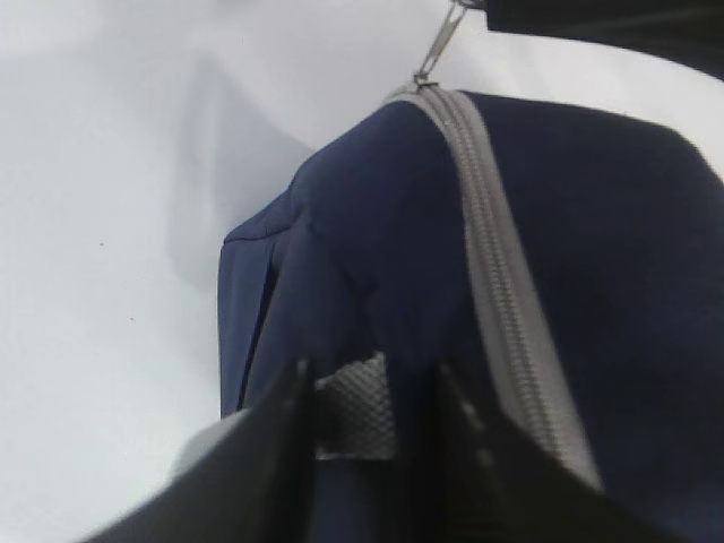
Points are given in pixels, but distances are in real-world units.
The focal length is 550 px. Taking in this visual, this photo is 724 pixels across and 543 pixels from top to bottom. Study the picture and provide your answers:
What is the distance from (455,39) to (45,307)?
255 millimetres

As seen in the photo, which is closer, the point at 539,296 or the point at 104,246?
the point at 539,296

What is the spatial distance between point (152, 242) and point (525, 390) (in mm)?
228

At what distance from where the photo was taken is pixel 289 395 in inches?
3.87

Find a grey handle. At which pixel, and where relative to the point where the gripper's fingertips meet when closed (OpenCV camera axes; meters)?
[356, 420], offset (-0.004, -0.006, -0.020)

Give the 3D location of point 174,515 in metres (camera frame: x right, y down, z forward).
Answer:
(-0.022, 0.031, 0.066)

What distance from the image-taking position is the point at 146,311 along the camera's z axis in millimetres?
279

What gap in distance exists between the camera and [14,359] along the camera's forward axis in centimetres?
26.4

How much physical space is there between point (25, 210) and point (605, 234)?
0.842 ft

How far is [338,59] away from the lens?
0.30 meters

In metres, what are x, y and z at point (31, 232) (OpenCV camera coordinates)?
(-0.157, -0.010, 0.266)

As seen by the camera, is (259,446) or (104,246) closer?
(259,446)

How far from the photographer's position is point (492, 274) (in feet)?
0.37

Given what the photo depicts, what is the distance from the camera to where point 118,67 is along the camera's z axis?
27.6 centimetres

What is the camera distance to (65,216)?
10.64 inches

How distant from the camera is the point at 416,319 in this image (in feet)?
0.35

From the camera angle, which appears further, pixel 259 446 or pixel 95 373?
pixel 95 373
